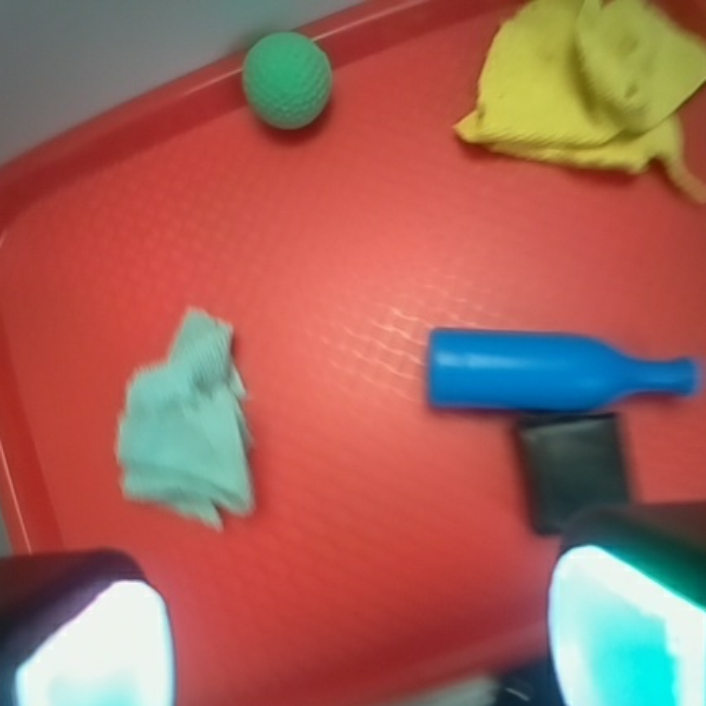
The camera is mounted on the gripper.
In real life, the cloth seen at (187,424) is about 8.6 cm long.
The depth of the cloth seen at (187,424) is 23.3 cm.
